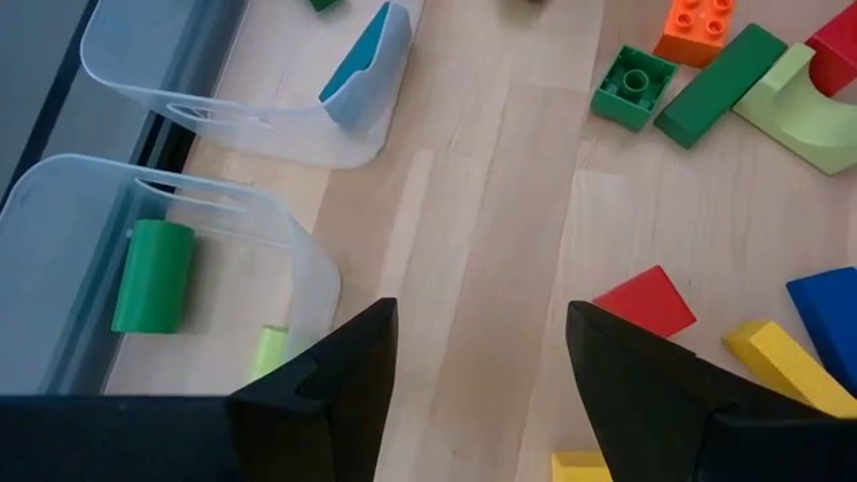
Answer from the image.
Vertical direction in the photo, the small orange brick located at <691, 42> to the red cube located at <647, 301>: down.
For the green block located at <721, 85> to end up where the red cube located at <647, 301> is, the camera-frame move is 6 centimeters to the left, 11 centimeters down and 3 centimeters back.
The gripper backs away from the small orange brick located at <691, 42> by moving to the left.
